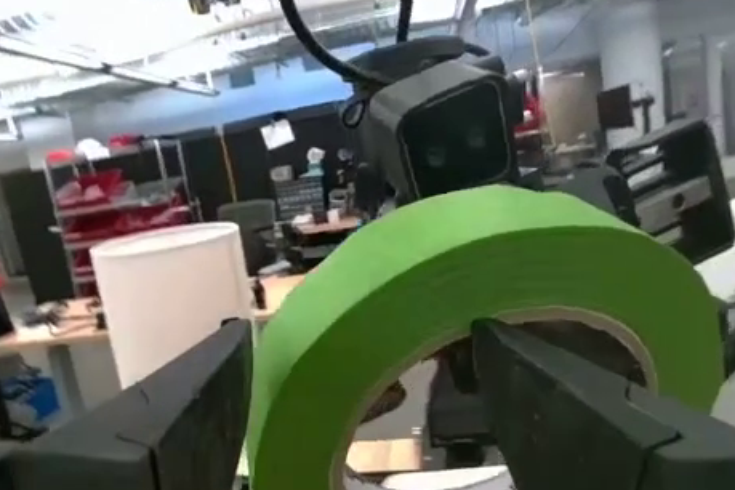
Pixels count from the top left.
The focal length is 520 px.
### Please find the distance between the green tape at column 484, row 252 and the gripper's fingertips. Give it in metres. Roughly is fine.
0.03

